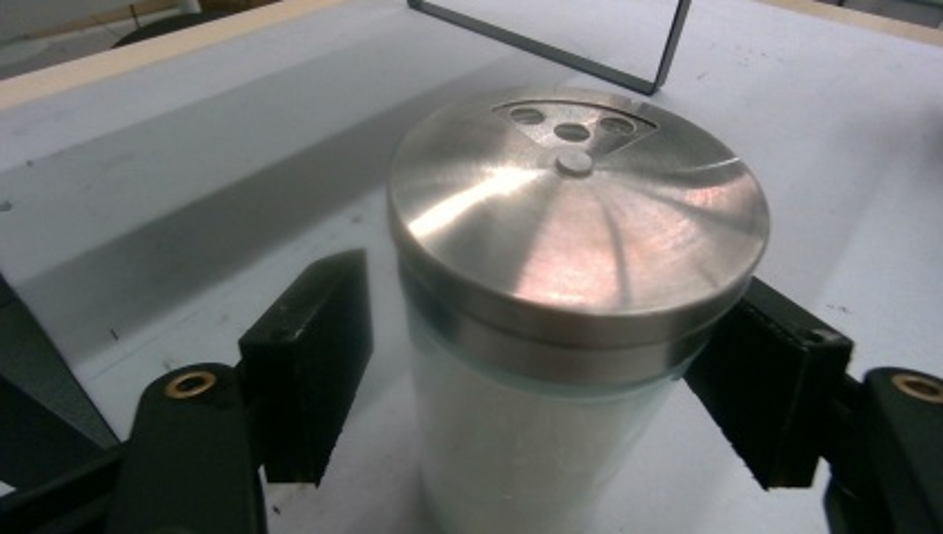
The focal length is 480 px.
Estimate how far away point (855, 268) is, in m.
0.20
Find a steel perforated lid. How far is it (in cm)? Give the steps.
Position in the image: (581, 214)
Opposite edges: (394, 235), (766, 235)
Size in the image = 766 − 394 = 372 px
True size ≈ 4.1 cm
Distance = focal length × true size ÷ size in the image = 480 × 4.1 ÷ 372 = 5.3 cm
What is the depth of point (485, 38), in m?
0.34
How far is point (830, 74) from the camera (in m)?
0.32
